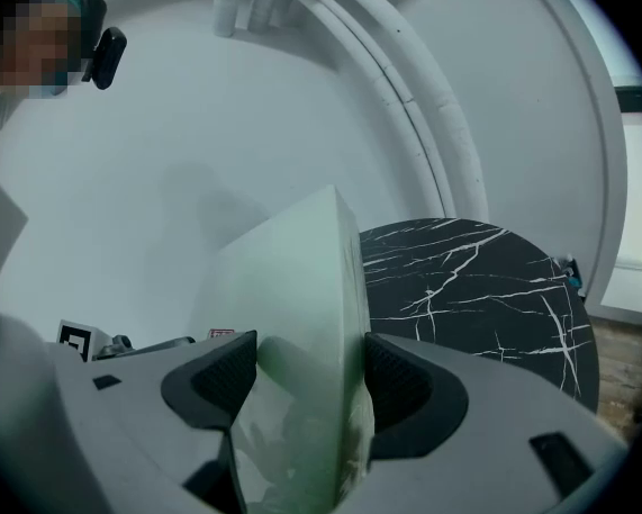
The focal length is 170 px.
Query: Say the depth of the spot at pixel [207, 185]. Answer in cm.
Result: 50.5
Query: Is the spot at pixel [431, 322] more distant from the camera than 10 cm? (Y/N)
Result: Y.
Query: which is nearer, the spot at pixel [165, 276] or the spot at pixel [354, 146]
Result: spot at pixel [165, 276]
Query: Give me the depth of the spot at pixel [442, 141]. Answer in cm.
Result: 44.9
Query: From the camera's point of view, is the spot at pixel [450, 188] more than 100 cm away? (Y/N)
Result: N.
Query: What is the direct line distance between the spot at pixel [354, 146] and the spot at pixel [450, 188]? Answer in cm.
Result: 47.8
